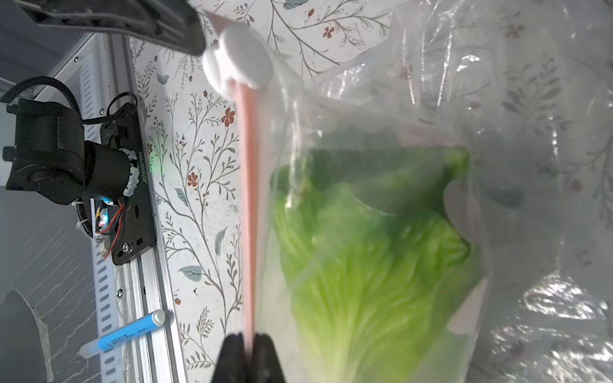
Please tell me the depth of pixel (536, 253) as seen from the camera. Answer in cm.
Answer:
approx. 25.3 centimetres
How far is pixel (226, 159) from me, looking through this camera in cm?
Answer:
approx. 37.6 centimetres
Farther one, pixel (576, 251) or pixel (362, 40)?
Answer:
pixel (362, 40)
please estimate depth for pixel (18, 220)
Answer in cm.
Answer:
approx. 56.1 centimetres
